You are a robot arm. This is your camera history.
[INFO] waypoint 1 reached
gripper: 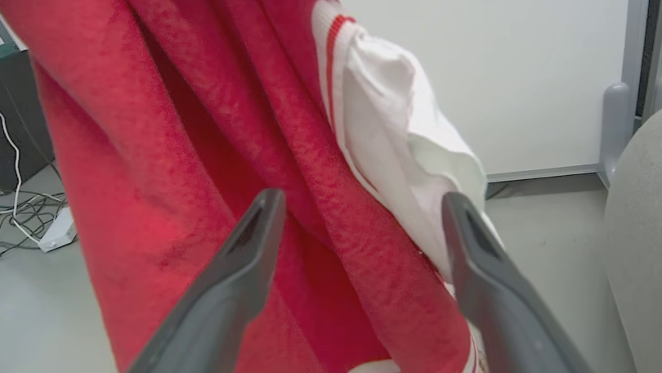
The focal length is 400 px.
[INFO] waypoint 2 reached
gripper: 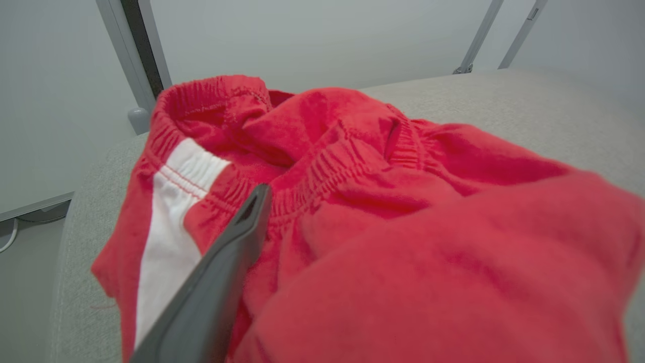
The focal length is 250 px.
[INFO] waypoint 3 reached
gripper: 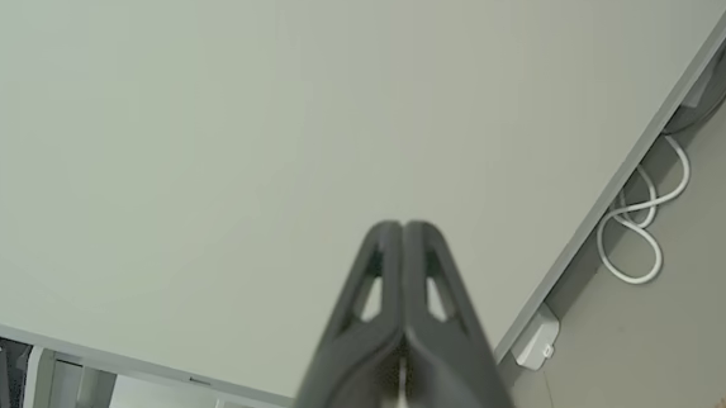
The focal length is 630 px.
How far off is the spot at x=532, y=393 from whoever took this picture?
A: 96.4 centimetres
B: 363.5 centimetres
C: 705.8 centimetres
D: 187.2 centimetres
A
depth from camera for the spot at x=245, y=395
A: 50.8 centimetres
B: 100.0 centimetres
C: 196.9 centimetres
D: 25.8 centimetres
B
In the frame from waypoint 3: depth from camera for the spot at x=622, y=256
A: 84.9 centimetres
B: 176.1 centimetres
A
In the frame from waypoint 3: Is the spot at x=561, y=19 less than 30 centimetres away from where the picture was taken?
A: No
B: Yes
A
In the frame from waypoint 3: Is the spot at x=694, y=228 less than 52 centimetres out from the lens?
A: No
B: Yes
A
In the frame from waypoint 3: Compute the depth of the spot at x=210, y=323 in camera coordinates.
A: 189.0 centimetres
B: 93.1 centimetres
B
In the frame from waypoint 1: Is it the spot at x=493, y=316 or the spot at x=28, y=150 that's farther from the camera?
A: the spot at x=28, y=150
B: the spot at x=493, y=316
A
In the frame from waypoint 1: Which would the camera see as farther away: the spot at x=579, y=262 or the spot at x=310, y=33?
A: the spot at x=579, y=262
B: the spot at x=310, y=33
A
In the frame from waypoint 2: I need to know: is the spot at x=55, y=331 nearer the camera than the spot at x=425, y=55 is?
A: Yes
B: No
A
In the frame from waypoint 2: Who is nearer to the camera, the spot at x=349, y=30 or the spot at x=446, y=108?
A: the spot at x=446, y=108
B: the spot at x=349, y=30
A
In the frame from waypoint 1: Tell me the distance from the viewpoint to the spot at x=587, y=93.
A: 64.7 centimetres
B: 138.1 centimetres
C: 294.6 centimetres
A
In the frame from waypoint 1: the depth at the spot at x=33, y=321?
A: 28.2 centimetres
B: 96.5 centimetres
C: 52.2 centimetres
B
